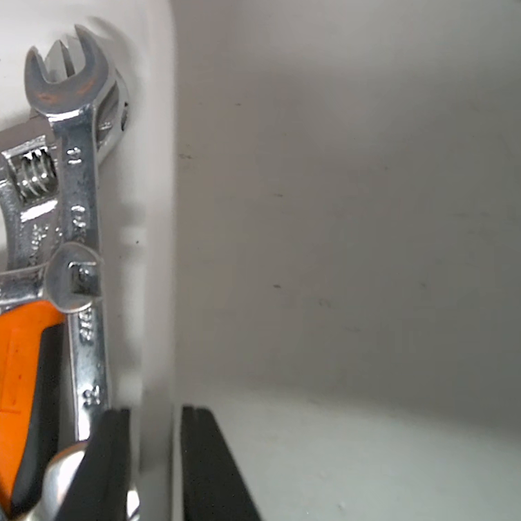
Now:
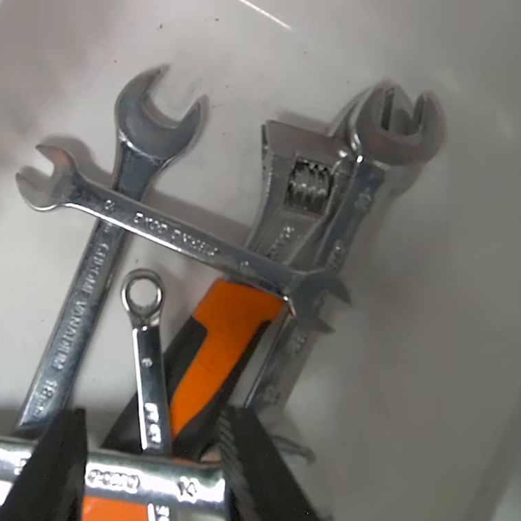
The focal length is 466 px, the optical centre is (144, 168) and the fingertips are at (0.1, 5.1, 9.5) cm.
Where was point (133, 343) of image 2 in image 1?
out of view
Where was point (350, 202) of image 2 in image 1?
[66, 165]
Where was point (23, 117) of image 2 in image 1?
out of view
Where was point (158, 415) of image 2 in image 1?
out of view
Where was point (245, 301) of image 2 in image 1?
[21, 322]
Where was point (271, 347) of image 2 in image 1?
[72, 349]
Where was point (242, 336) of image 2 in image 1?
[30, 358]
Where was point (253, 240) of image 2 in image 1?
[10, 259]
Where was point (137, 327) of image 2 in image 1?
out of view
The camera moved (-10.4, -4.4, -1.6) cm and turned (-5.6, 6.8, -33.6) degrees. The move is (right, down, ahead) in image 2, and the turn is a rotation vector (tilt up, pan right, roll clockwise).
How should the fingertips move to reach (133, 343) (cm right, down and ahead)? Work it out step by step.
Same point in image 1: out of view, so can't triangulate
Depth ≈ 16.1 cm
Right of the camera ≈ -0.4 cm
Down from the camera ≈ 5.6 cm
Offset = (right, down, depth) − fingertips = (-0.4, 5.6, 16.1) − (0.1, 5.1, 9.5) = (-0.5, 0.5, 6.6) cm
If I closed now, would that point be between the fingertips? no
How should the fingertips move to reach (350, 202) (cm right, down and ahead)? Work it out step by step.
Same point in image 1: (66, 165)
Lens distortion: small
Without the rotation = (66, 165) rotated by (5.6, -6.8, 33.6) degrees = (38, 61)
Shift in x = 38 − 350 = -312 px
Pixels from centre = 38 − 144 = -106 px
Depth = (focal length × move right − pixels from centre × move ahead) / shift = (466 × (-10.4) − (-106) × (-1.6)) / (-312) = (-4846.4 − 169.6) / (-312) = -5016 / (-312) = 16.1 cm
Right of the camera = (x − centre x) × depth / focal length = (350 − 144) × 16.1 / 466 = 7.1 cm
Down from the camera = (y − centre y) × depth / focal length = (202 − 168) × 16.1 / 466 = 1.2 cm
Offset = (right, down, depth) − fingertips = (7.1, 1.2, 16.1) − (0.1, 5.1, 9.5) = (7.0, -3.9, 6.6) cm
If I closed now, would that point be between the fingertips? no
